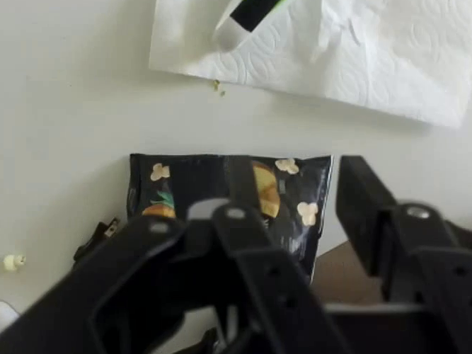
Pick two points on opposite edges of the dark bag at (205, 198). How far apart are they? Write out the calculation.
Real size ~ 16.6 cm
Endpoints: (127, 186), (322, 216)
Size in pixels = sqrt((322 - 127)**2 + (216 - 186)**2) = 197 px
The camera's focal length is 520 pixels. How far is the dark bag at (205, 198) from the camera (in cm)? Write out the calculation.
Depth = focal length * real size / size in pixels = 520 * 16.6 / 197 = 43.8 cm
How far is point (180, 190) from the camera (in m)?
0.43
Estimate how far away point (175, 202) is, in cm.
43.0
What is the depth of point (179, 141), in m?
0.46
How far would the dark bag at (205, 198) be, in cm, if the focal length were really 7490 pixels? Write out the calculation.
Depth = focal length * real size / size in pixels = 7490 * 16.6 / 197 = 631.1 cm
